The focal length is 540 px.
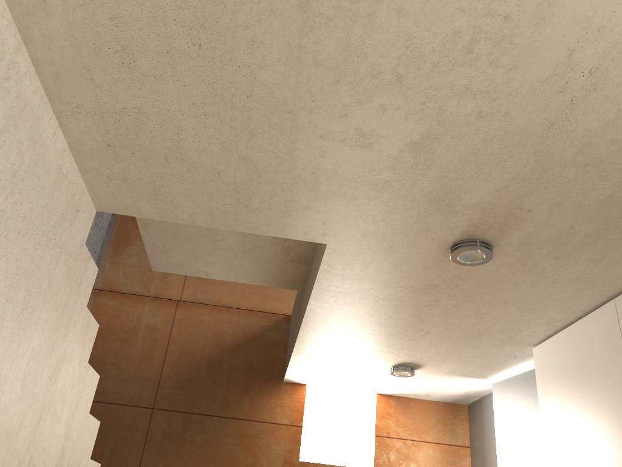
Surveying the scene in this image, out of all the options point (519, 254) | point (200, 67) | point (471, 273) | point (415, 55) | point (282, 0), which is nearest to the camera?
point (282, 0)

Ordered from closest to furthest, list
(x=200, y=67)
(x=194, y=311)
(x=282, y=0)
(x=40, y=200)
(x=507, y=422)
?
1. (x=282, y=0)
2. (x=200, y=67)
3. (x=40, y=200)
4. (x=507, y=422)
5. (x=194, y=311)

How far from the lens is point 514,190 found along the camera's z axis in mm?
1889

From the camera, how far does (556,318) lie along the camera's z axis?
2829 millimetres

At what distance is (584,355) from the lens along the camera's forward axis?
8.85 ft

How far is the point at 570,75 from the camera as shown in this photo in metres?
1.42

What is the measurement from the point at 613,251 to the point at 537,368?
1.18m

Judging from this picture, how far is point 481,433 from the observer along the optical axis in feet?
14.0

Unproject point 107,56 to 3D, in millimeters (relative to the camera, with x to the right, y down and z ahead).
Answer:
(-576, -500, 1522)

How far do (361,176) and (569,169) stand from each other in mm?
684

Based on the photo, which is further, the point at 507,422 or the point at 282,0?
the point at 507,422

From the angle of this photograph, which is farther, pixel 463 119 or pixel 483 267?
pixel 483 267

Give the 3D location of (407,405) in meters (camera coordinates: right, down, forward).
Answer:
(0.82, 1.46, 4.56)

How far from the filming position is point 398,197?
200 cm

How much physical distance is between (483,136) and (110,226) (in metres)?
4.22

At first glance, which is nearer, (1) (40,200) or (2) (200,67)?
(2) (200,67)

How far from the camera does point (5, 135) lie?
58.5 inches

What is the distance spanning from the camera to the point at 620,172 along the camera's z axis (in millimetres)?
1749

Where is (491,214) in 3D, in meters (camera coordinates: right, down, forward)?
(0.68, -0.07, 2.03)

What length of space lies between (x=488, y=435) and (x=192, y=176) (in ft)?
10.9

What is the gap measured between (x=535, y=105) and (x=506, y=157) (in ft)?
0.79

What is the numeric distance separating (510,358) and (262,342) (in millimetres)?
2100

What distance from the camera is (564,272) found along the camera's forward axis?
2377 mm
